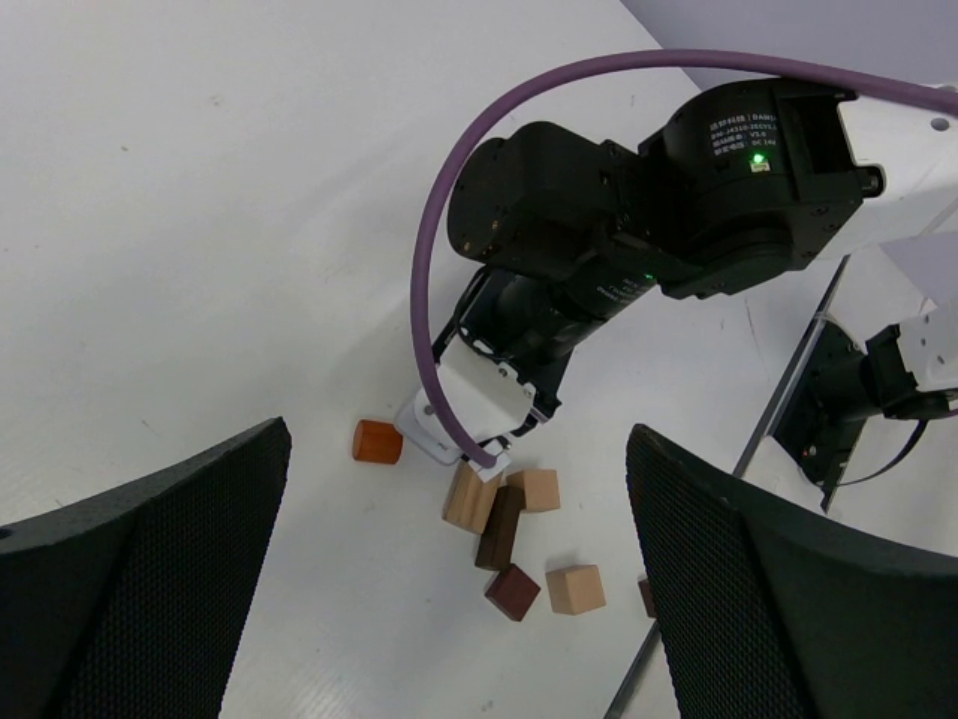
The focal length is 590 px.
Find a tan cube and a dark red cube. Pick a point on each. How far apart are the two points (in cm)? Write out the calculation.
Tan cube: at (577, 592), depth ≈ 43.1 cm
Dark red cube: at (514, 592), depth ≈ 42.6 cm
Difference across the image ≈ 4.7 cm
Depth difference = 43.1 − 42.6 = 0.5 cm
Total distance = √(difference across the image² + depth difference²) = √(4.7² + 0.5²) = 4.7 cm
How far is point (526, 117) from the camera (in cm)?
60.0
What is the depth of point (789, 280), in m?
0.70
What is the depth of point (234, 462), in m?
0.12
